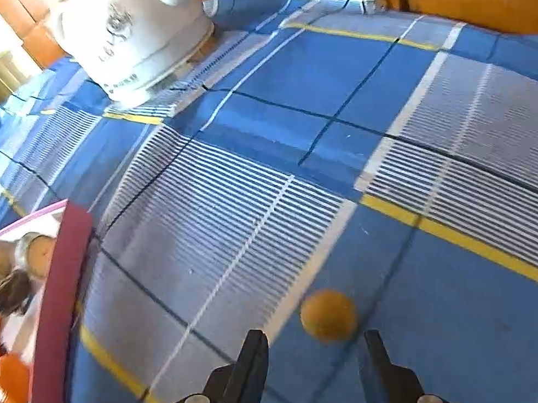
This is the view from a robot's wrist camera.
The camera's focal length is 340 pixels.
Question: Would a robot that believes the small round brown fruit @ (328, 315) is further left than the white kettle in this view be mistaken?
Answer: Yes.

Question: If you rotated this photo by 180 degrees, would the small round brown fruit @ (328, 315) be the lower of the two, compared with the white kettle?
Answer: No.

Question: A rangefinder aimed at the small round brown fruit @ (328, 315) accidentally measured the white kettle instead. Is the resulting reading for the small round brown fruit @ (328, 315) too high or too low?
Answer: Too high.

Question: If I put my fingers on the left side of the small round brown fruit @ (328, 315), from the camera's view, are they between the small round brown fruit @ (328, 315) and the white kettle?
Answer: Yes.

Question: Plotting raw top-origin pixel (x, y) centers on a standard y-up chart, which point sits nearer the chart's top, the small round brown fruit @ (328, 315) or the white kettle?
Answer: The small round brown fruit.

